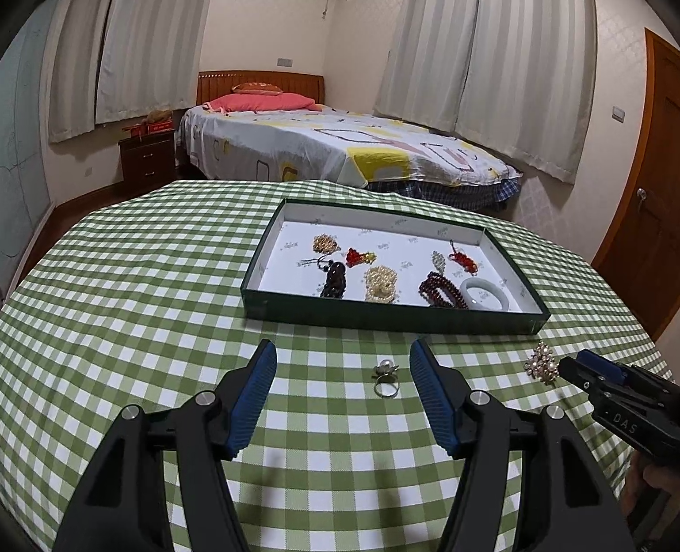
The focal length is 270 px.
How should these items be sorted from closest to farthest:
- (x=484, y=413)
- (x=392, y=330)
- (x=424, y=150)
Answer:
(x=484, y=413)
(x=392, y=330)
(x=424, y=150)

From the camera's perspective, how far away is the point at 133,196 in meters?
1.584

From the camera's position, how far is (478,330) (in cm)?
25.2

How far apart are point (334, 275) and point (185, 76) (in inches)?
94.24

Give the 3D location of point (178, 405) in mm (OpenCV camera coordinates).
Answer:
(-119, 95, 158)

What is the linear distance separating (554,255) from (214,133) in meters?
1.551

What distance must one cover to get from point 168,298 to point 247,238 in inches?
5.56

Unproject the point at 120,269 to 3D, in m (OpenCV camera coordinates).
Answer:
(-0.278, -0.009, 0.263)

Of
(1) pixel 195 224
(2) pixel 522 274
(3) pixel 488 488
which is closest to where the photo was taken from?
(3) pixel 488 488

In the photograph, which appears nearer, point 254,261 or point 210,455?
point 210,455

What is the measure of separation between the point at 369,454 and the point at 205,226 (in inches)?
14.24

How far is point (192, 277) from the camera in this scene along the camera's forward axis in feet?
0.892

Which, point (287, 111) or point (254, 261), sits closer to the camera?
point (254, 261)

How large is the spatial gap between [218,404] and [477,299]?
311 mm

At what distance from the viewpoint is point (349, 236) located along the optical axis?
385mm

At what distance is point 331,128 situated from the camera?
0.912 meters

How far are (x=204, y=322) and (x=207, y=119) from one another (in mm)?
1667

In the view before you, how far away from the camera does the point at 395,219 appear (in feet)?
1.316

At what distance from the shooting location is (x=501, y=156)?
1.437 meters

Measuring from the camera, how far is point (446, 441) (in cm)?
6.2

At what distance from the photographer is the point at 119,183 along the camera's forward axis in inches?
64.38

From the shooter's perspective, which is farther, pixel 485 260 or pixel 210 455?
pixel 485 260

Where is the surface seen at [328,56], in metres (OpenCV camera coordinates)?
(-0.137, -2.389, 2.246)
